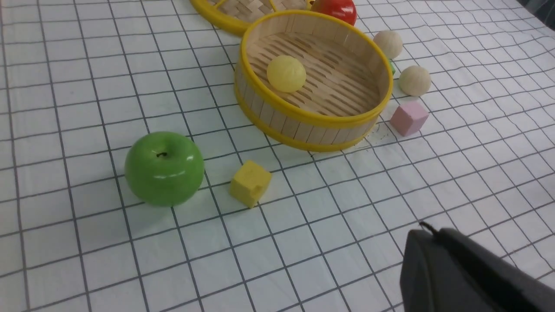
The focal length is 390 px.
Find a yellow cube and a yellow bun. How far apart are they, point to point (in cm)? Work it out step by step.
Yellow cube: pixel (251, 178), depth ≈ 44.3 cm
Yellow bun: pixel (286, 73), depth ≈ 51.4 cm
Difference across the image ≈ 14.1 cm
Depth difference = 51.4 - 44.3 = 7.1 cm
Straight-line distance = √(difference across the image² + depth difference²) = √(14.1² + 7.1²) = 15.8 cm
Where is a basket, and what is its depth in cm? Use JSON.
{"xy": [318, 118], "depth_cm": 47.9}
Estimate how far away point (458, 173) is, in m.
0.565
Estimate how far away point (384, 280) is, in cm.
44.6
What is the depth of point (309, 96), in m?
0.550
